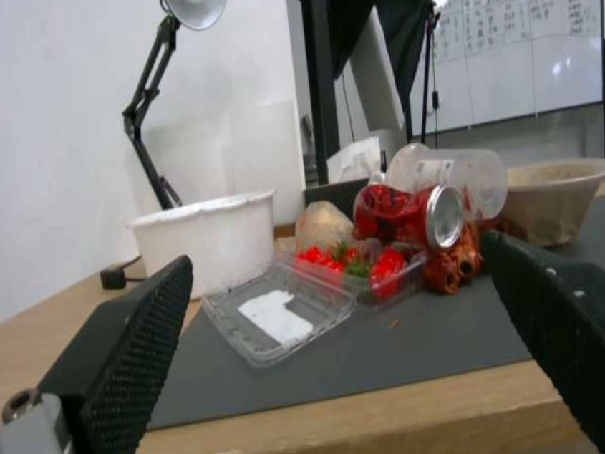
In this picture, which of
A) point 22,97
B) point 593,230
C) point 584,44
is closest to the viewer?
point 593,230

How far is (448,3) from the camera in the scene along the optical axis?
2484mm

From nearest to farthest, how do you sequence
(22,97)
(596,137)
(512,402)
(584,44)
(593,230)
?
(512,402) → (593,230) → (22,97) → (584,44) → (596,137)

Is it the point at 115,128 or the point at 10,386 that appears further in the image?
the point at 115,128

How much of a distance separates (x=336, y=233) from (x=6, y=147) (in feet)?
2.709

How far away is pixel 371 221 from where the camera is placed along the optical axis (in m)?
0.418

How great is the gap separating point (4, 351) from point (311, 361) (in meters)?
0.404

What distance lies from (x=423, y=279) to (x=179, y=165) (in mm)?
644

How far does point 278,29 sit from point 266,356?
67.5 centimetres

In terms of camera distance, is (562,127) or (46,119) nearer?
(46,119)

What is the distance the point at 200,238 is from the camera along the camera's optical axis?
46.2 centimetres

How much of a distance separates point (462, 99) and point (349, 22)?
1848 mm

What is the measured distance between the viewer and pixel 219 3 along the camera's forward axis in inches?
22.47

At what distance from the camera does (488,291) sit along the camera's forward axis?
0.343 meters

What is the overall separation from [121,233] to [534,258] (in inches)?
36.10

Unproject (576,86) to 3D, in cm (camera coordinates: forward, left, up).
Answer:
(256.6, -205.1, 79.3)

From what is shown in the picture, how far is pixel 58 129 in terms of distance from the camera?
2.717 ft

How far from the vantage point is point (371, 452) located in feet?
0.664

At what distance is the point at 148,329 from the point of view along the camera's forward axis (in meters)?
0.089

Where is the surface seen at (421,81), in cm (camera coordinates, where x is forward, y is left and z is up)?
(255.0, -87.7, 80.0)

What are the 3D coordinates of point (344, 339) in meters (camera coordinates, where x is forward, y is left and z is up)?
(0.311, -0.038, -0.075)

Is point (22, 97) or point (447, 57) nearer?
point (22, 97)

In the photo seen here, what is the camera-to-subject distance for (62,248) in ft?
2.811
